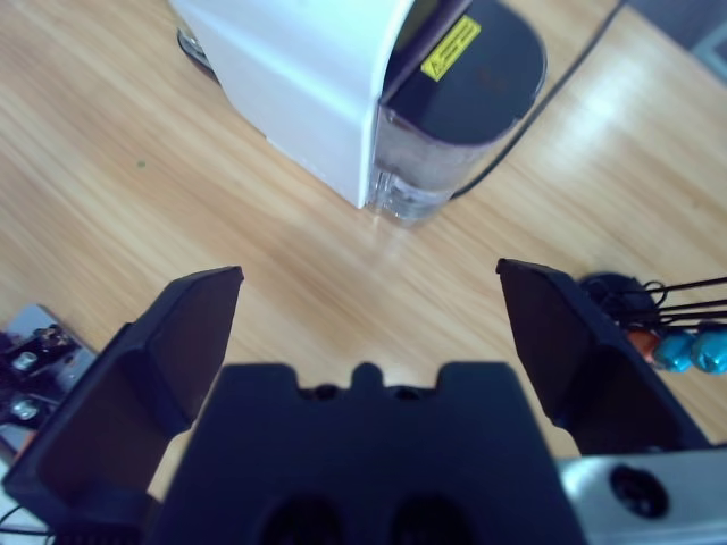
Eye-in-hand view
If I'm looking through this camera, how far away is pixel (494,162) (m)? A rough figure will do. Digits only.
0.37
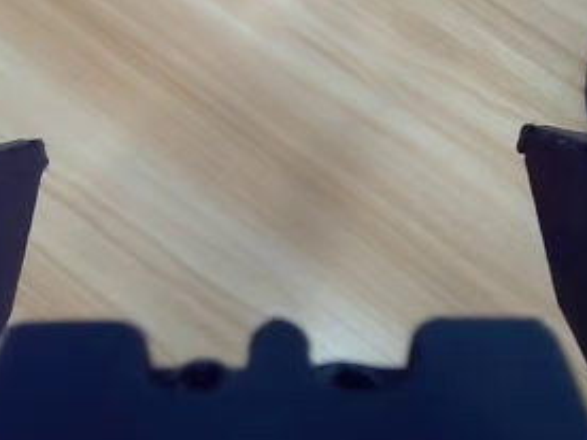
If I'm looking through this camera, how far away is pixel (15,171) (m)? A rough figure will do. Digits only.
0.11
